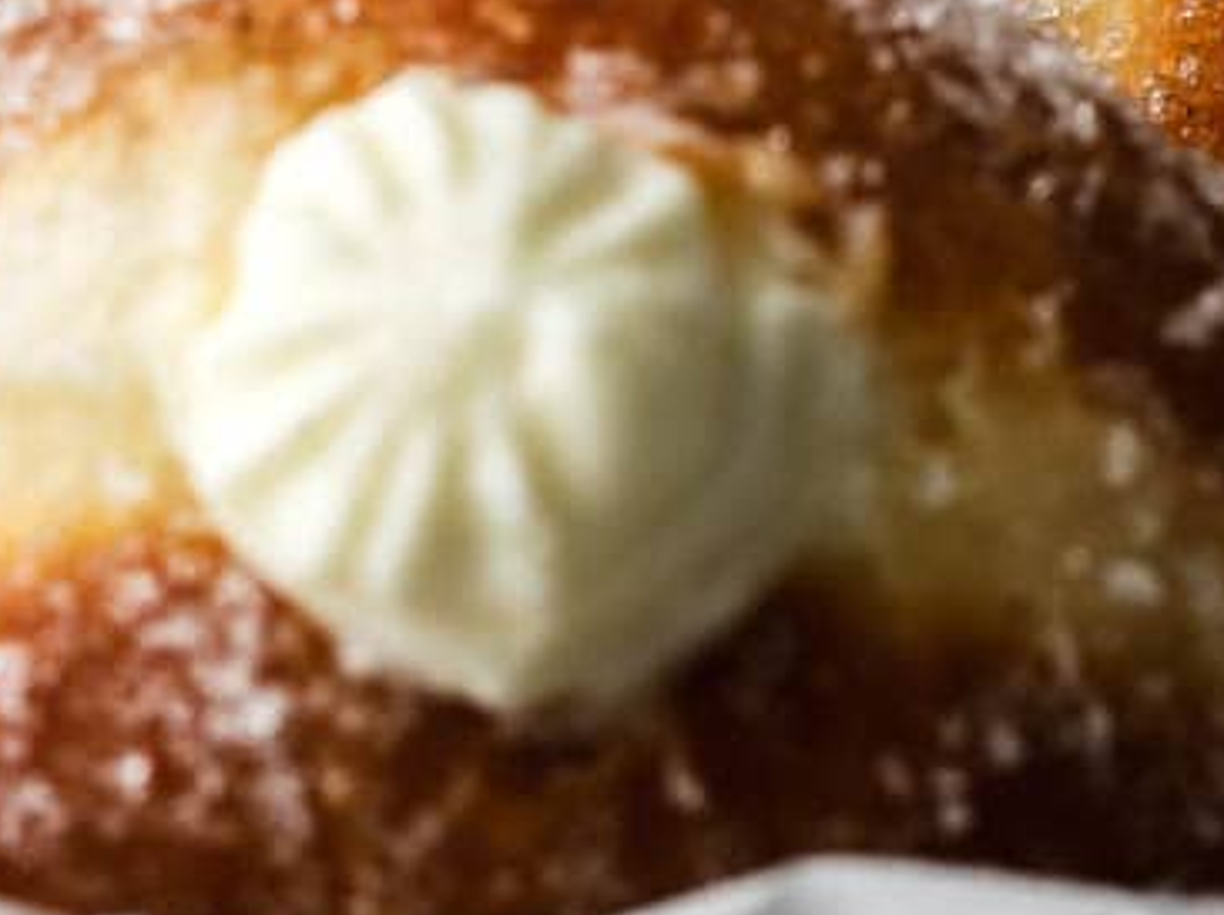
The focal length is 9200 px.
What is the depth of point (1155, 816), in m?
0.305
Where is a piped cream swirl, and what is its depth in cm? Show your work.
Pixel: (518, 393)
Edges: (226, 286), (829, 514)
Apparent size = √((829 - 226)² + (514 - 286)²) = 645 px
True size ≈ 2.1 cm
Depth = focal length · true size / apparent size = 9200 · 2.1 / 645 = 30.0 cm
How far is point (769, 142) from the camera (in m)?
0.308
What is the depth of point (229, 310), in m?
0.304
